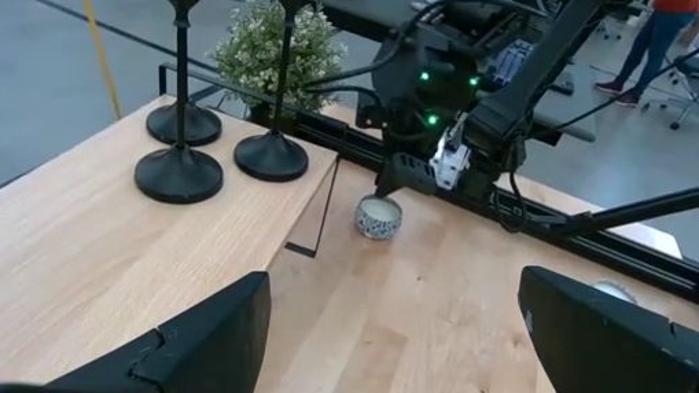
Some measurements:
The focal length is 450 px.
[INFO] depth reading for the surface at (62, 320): 24.1 cm
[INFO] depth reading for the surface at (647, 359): 6.6 cm
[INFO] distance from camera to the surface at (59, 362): 22.3 cm
